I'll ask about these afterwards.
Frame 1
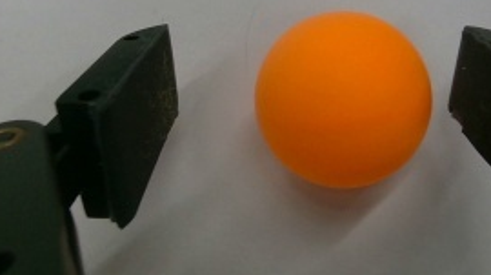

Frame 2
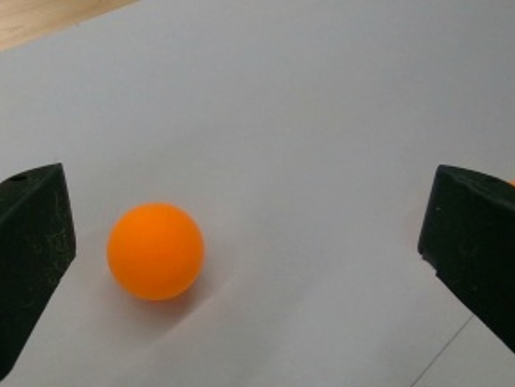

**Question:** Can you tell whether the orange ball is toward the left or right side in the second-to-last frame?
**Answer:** Right

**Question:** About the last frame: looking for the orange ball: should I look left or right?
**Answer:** Left

